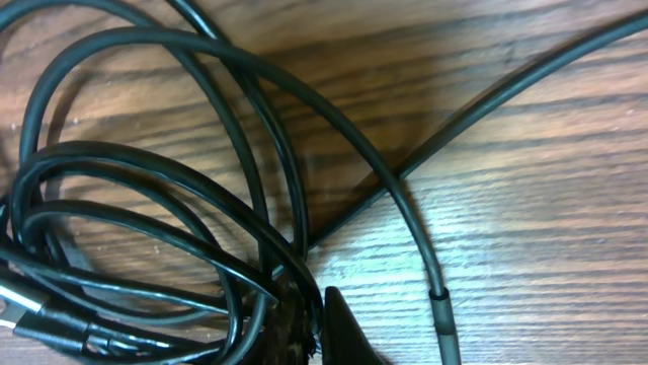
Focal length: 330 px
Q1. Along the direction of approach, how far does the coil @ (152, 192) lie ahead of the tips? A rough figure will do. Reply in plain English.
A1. The coil @ (152, 192) lies ahead of the gripper tips, along the gripper axis, by 2 centimeters.

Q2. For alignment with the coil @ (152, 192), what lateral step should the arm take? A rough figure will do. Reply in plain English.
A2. Laterally, the coil @ (152, 192) lies away from the gripper tips by 5 centimeters to the left.

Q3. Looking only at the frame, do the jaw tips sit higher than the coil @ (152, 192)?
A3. No.

